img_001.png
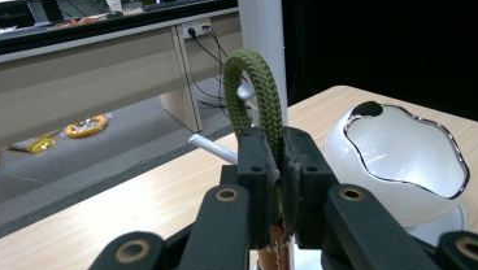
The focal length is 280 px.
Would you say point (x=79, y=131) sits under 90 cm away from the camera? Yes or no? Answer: No.
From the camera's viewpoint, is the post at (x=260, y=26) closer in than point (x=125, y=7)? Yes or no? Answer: Yes.
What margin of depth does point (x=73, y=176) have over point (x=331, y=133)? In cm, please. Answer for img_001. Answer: 135.8
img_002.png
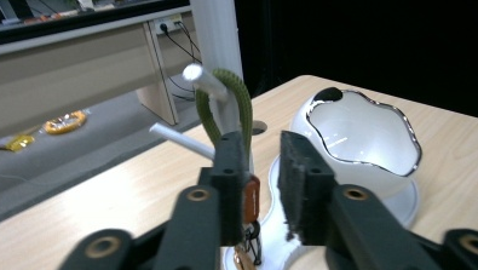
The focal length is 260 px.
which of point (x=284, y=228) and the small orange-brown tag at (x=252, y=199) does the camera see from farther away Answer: point (x=284, y=228)
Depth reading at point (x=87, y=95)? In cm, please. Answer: 142.6
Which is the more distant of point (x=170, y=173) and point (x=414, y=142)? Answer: point (x=170, y=173)
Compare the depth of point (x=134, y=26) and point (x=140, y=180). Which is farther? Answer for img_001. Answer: point (x=134, y=26)
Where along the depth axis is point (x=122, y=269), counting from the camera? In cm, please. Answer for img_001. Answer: 5.2
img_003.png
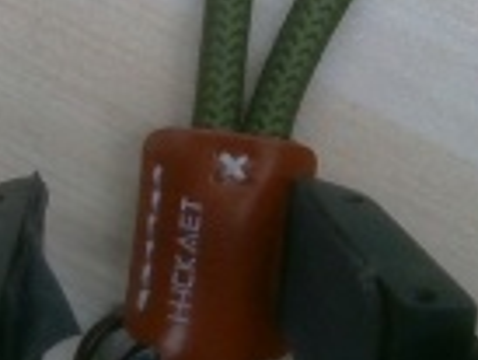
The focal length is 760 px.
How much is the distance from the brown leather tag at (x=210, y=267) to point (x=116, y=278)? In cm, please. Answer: 3.7
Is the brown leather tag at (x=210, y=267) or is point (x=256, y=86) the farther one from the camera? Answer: point (x=256, y=86)
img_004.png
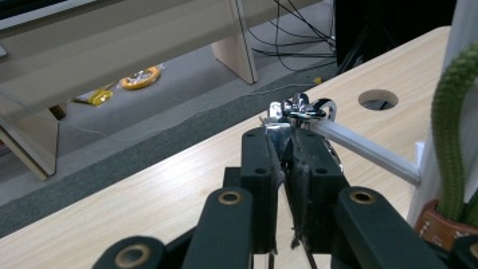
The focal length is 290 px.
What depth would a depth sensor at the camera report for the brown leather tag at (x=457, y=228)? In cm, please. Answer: 8.5
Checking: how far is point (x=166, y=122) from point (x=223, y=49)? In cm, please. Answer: 65.3
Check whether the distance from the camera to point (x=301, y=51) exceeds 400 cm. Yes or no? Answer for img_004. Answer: No.
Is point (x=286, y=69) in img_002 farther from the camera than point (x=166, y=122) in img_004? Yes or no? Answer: No.
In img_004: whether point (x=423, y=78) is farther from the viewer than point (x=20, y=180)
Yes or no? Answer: No.
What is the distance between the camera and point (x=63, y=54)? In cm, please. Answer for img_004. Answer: 129.6
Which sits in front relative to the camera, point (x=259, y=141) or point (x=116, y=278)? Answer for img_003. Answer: point (x=259, y=141)
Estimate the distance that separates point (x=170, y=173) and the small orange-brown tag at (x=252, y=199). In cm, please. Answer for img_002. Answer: 25.1
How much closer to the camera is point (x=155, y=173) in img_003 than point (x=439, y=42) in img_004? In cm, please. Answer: 34.4
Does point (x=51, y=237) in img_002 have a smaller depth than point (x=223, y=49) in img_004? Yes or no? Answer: Yes.
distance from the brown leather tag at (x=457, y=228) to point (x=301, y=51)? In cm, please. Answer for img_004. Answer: 205.8
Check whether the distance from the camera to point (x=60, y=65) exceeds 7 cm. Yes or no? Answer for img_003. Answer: Yes.
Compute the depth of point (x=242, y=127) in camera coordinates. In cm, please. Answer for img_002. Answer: 13.9
